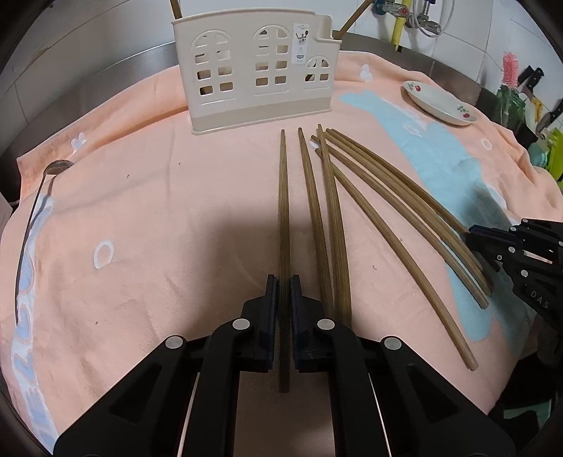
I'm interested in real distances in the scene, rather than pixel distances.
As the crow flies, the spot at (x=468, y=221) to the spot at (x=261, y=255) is 8.2 inches.
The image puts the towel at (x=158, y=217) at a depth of 6.0 inches.
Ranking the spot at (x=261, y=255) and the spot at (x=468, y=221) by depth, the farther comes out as the spot at (x=468, y=221).
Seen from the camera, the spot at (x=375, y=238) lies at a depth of 5.9 inches.
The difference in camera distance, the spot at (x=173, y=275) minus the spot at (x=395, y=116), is -6.2 inches.
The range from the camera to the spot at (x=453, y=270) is 5.3 inches.
